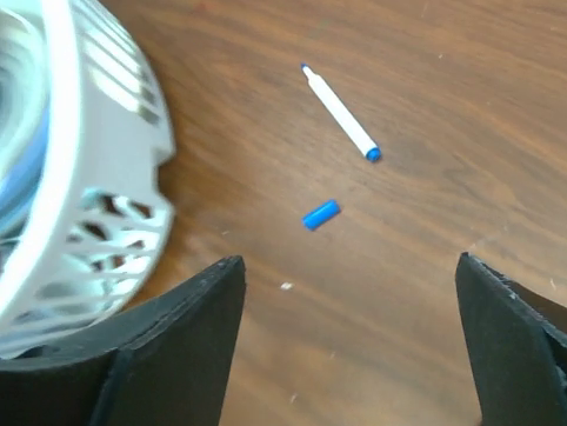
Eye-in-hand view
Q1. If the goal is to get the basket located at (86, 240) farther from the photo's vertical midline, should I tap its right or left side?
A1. right

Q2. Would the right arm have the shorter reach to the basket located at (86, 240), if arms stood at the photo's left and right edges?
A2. no

